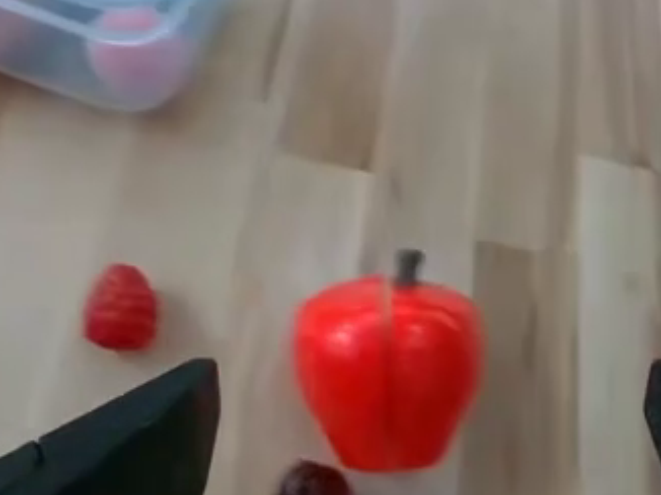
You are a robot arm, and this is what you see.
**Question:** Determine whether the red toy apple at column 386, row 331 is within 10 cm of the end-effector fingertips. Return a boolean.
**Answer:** true

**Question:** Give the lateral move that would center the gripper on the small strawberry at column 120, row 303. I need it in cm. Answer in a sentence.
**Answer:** The sideways correction needed to align the end effector with the small strawberry at column 120, row 303 is 9.2 cm left.

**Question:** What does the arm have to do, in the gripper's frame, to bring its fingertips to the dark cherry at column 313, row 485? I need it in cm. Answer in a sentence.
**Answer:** To bring the fingertips to the dark cherry at column 313, row 485, the gripper must move 3.2 cm left, 6.9 cm down and 6.6 cm forward.

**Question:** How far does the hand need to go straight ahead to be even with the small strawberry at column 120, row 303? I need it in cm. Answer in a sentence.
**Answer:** The forward distance from the fingertips along the tool axis to the small strawberry at column 120, row 303 is 8.8 cm.

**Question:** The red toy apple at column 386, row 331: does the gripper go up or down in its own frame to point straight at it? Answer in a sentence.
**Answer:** For pointing at the red toy apple at column 386, row 331, the required vertical shift in the gripper's own frame is down.

